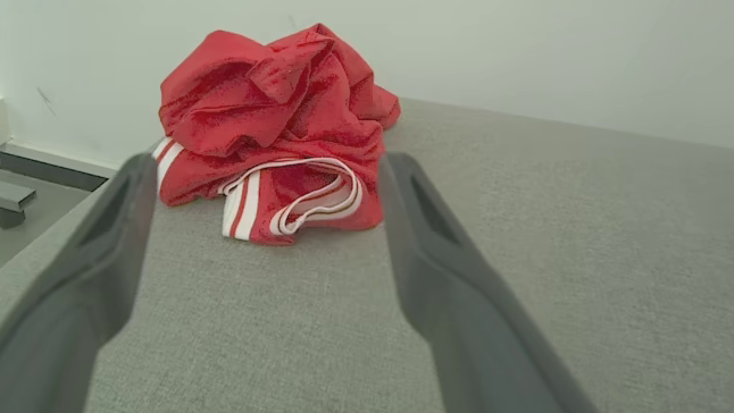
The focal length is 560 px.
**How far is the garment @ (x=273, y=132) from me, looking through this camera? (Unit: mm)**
approximately 327 millimetres

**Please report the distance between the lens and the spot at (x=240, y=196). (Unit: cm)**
approximately 34.3 centimetres

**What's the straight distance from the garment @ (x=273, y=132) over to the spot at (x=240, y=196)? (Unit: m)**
approximately 0.048 metres

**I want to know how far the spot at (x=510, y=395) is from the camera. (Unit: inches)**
approximately 2.8 inches

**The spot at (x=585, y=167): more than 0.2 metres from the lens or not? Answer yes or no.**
yes

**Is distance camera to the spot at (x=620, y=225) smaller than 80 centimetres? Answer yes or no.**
yes

